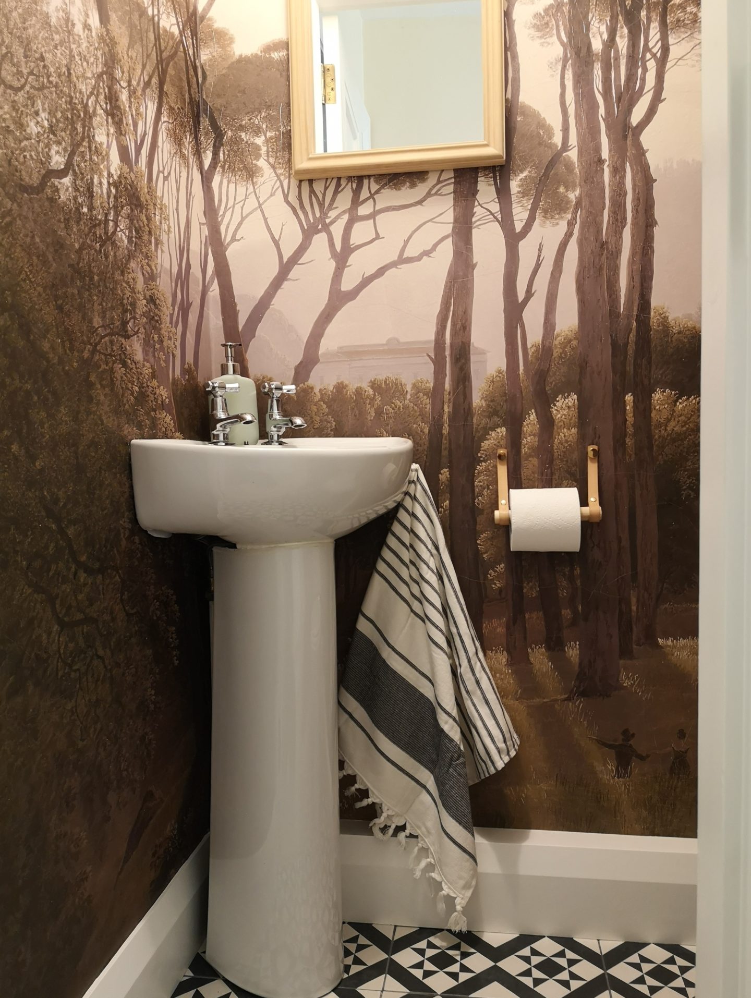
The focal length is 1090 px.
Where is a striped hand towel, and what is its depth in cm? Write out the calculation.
Pixel: (422, 701)
Edges: (414, 465), (450, 928)
Apparent size = sqrt((450 - 414)^2 + (928 - 465)^2) = 464 px
Real size ≈ 69.7 cm
Distance from the camera = focal length * real size / apparent size = 1090 * 69.7 / 464 = 163.7 cm
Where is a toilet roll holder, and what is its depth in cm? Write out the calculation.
Pixel: (585, 510)
Edges: (498, 491), (598, 488)
Apparent size = sqrt((598 - 498)^2 + (491 - 488)^2) = 100 px
Real size ≈ 15.0 cm
Distance from the camera = focal length * real size / apparent size = 1090 * 15.0 / 100 = 163.5 cm
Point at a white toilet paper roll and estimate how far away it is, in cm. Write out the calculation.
Pixel: (545, 519)
Edges: (511, 515), (580, 524)
Apparent size = sqrt((580 - 511)^2 + (524 - 515)^2) = 70 px
Real size ≈ 10.2 cm
Distance from the camera = focal length * real size / apparent size = 1090 * 10.2 / 70 = 158.8 cm
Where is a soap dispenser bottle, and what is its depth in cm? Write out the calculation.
Pixel: (240, 398)
Edges: (230, 343), (247, 443)
Apparent size = sqrt((247 - 230)^2 + (443 - 343)^2) = 101 px
Real size ≈ 14.9 cm
Distance from the camera = focal length * real size / apparent size = 1090 * 14.9 / 101 = 160.8 cm
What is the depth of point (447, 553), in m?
1.649
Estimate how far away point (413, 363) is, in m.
1.696
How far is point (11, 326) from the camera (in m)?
1.224
